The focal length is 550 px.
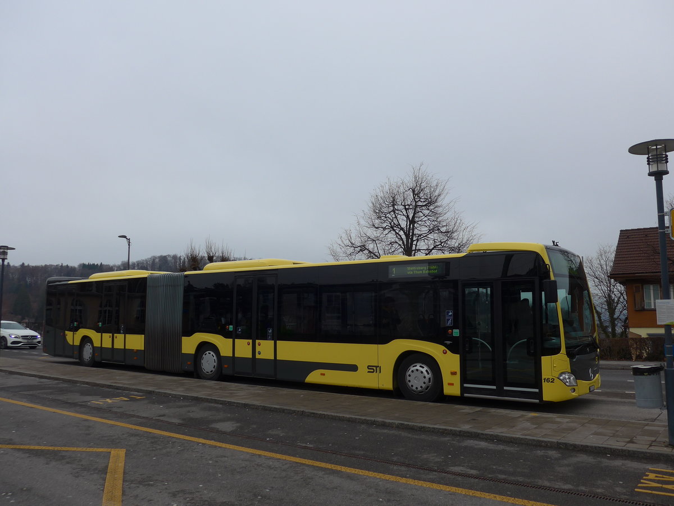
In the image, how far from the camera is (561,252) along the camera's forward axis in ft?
34.4

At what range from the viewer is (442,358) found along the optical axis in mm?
10695

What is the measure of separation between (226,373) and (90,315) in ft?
23.0

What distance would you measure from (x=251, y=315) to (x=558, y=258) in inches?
300

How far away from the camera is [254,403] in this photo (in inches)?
416

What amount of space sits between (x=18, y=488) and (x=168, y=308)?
10694mm

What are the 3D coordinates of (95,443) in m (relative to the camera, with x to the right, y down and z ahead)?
(-3.42, 2.69, 7.73)

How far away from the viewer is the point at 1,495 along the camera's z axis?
17.8 ft

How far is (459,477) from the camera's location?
19.8ft

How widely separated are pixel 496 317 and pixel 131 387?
8.74m

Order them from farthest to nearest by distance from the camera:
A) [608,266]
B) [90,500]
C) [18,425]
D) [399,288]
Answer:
[608,266]
[399,288]
[18,425]
[90,500]

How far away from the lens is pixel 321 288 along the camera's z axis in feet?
42.1

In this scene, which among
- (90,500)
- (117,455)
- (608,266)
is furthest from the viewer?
(608,266)

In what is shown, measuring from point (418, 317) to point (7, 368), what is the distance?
1409cm

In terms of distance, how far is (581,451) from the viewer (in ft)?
23.1

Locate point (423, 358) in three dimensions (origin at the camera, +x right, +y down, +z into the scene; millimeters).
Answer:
(1752, 2140, 11086)

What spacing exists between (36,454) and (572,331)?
874 cm

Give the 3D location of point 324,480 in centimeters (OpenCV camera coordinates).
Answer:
(-14, 247, 593)

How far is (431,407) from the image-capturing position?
33.3ft

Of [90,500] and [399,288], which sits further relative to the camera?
[399,288]

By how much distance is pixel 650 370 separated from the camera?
796 centimetres

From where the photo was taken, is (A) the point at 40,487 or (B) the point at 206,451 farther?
(B) the point at 206,451

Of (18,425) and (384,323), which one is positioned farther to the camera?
(384,323)
